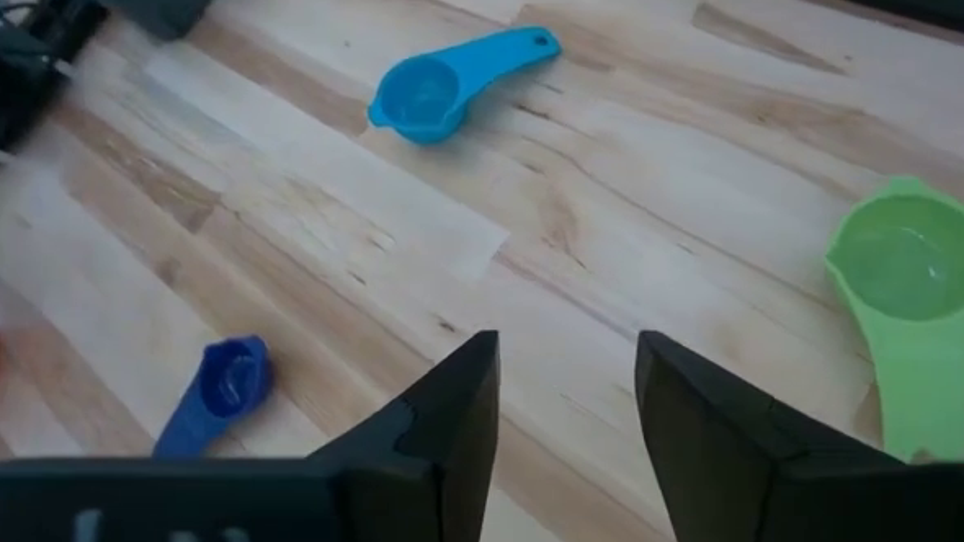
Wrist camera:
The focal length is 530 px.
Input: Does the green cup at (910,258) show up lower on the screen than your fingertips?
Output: no
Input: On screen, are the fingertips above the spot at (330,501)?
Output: yes
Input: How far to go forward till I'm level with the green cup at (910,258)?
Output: 15.6 cm
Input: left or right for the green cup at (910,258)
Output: right
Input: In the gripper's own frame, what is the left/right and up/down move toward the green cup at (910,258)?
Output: right 18.6 cm; down 3.4 cm
